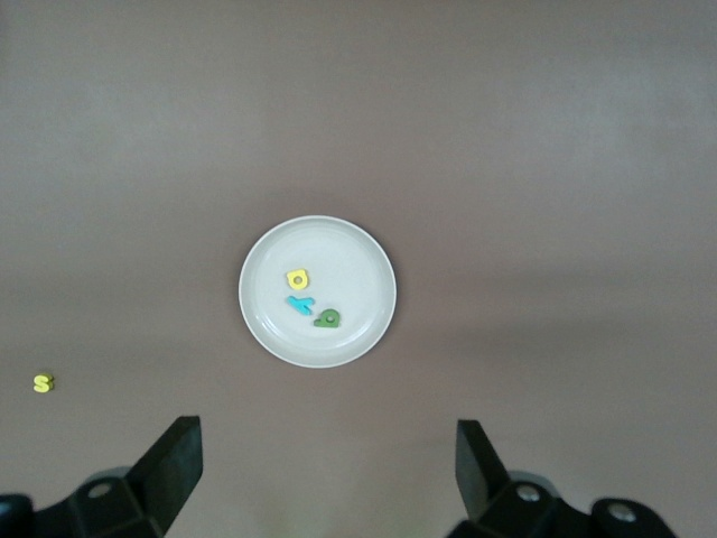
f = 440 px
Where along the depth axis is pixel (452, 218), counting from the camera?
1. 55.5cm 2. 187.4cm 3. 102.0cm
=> 1
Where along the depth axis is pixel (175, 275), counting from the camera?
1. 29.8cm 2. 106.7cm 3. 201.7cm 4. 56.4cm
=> 4
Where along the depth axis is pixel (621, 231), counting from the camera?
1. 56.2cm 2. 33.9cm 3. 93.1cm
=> 1
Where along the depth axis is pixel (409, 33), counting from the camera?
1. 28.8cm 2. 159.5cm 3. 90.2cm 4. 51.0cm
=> 4
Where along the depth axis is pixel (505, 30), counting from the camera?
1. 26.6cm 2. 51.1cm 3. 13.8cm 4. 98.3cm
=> 2
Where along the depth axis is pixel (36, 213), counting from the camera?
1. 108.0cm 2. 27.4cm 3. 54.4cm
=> 3
